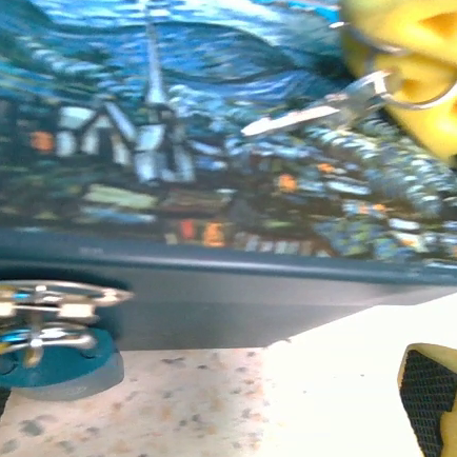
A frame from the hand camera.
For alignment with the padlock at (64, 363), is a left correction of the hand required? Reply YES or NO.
YES
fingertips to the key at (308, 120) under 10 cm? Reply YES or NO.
YES
